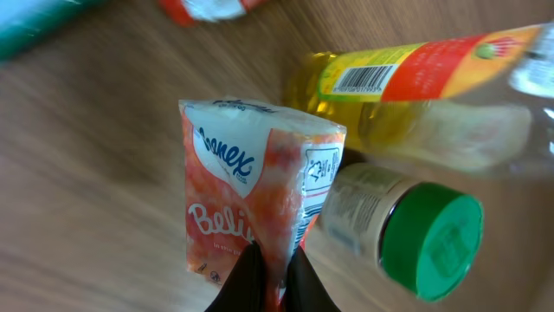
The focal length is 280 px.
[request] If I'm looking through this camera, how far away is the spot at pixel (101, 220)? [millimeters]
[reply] 140 millimeters
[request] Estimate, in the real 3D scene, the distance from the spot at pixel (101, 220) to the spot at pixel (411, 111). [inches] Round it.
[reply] 6 inches
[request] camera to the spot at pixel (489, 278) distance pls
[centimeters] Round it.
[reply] 42 centimeters
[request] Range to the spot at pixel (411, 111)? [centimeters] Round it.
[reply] 10 centimeters
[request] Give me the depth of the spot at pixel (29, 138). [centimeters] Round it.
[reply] 12 centimeters
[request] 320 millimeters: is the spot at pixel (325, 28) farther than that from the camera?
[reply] no
